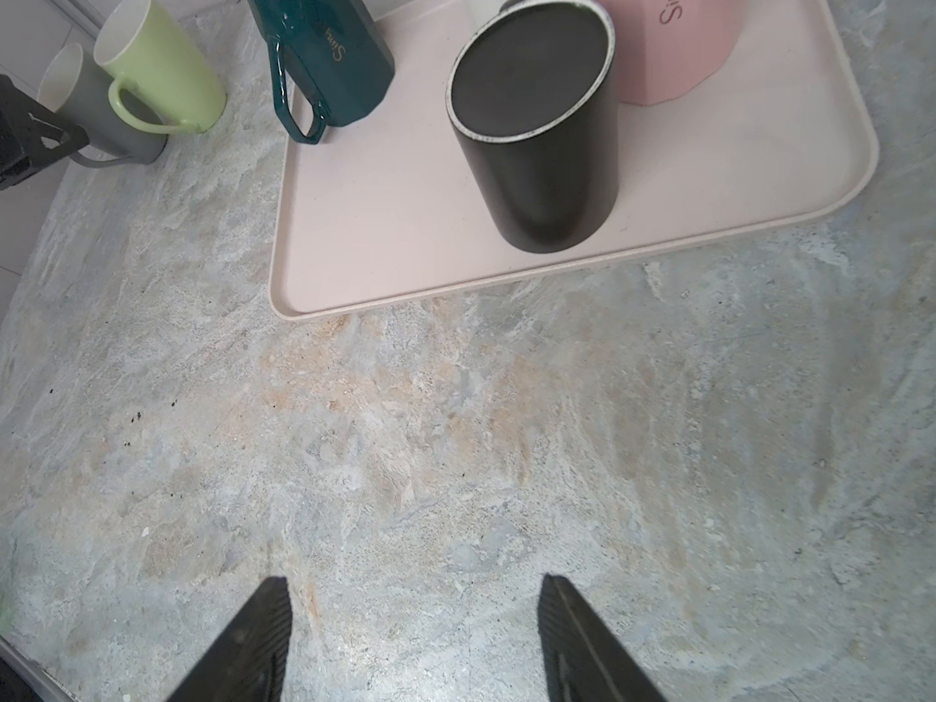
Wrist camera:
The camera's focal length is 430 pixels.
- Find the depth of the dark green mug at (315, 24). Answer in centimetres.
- 33.1 centimetres or so.
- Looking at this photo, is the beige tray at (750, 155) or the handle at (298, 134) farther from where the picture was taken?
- The handle.
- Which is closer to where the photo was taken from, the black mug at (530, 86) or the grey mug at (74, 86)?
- Pretty sure it's the black mug.
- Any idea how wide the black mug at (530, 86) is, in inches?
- 3.2 inches, roughly.
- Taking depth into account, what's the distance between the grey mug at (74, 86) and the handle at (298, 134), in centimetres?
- I get 27.1 centimetres.
